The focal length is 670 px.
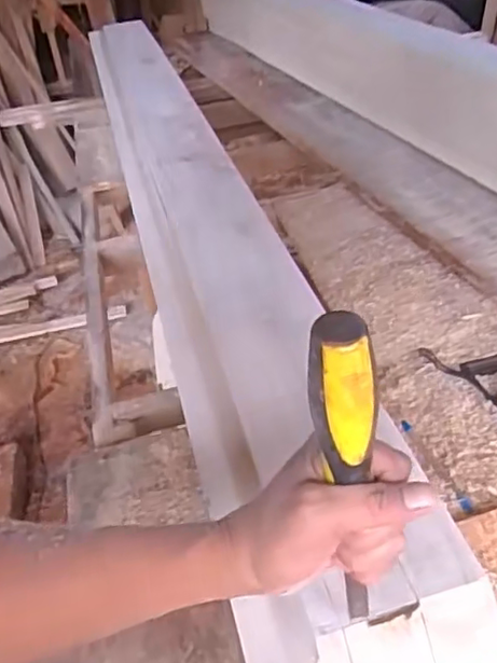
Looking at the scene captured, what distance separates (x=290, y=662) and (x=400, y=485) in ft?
0.57

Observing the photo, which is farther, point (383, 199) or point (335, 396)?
point (383, 199)

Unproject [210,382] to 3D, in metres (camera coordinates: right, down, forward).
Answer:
(-0.040, 0.054, 0.729)

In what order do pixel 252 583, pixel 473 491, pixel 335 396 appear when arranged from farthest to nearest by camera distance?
pixel 473 491 → pixel 252 583 → pixel 335 396

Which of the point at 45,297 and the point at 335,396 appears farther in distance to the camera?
the point at 45,297

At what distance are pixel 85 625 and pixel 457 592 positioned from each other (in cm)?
24.6

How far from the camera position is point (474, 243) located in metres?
0.91

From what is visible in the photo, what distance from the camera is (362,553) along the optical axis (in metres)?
0.37

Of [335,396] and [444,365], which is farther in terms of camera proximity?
[444,365]

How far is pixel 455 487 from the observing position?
62.6 cm

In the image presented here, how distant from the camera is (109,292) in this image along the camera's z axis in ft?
8.23

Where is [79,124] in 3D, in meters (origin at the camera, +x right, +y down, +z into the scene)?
(-0.415, -0.512, 1.683)

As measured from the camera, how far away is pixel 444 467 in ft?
2.13

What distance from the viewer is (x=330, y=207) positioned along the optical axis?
1146 mm

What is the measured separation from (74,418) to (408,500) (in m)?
1.75

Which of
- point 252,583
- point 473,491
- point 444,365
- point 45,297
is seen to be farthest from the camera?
point 45,297

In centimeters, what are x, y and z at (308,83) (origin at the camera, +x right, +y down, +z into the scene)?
(14.6, -59.6, 159.1)

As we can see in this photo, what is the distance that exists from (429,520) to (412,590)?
0.05 m

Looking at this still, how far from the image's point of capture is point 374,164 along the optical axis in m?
1.16

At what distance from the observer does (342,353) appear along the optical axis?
28.4 centimetres

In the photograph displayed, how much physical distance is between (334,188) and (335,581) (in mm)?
830

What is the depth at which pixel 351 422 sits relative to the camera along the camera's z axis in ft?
1.01

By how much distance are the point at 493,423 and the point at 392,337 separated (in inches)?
7.39
